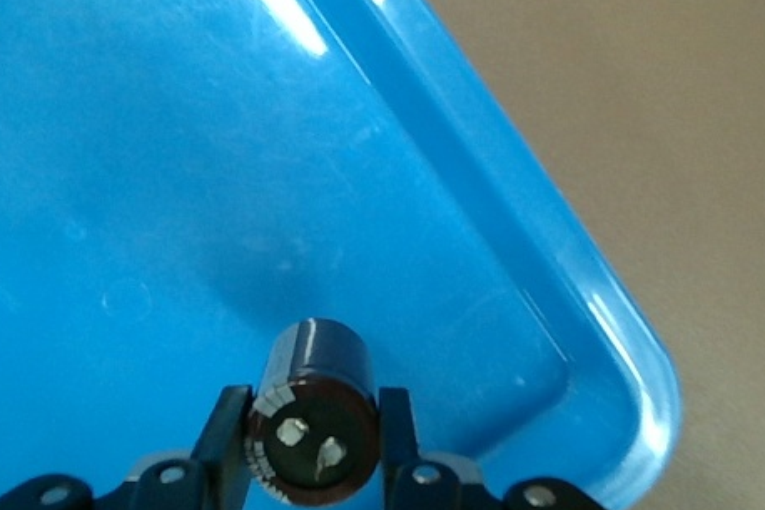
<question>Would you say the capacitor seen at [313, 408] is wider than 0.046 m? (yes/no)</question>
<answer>no</answer>
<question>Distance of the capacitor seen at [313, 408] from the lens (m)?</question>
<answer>0.139 m</answer>
